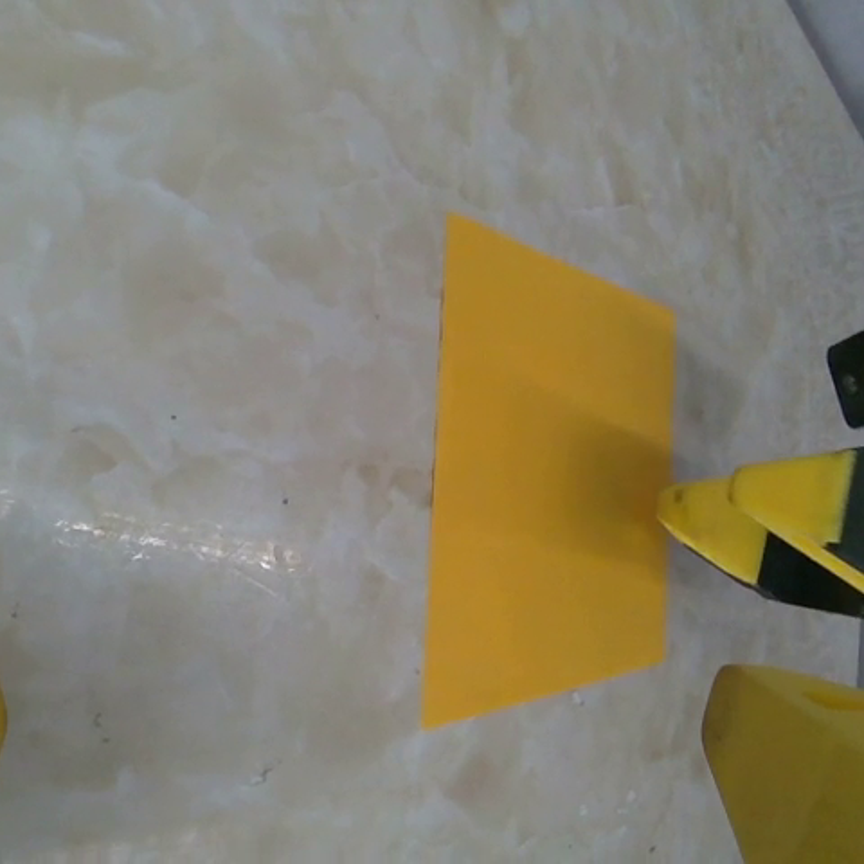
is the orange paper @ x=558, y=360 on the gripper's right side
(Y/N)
Y
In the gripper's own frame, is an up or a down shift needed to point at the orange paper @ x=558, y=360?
Down
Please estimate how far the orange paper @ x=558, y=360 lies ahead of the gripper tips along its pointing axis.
Roughly 9.3 inches
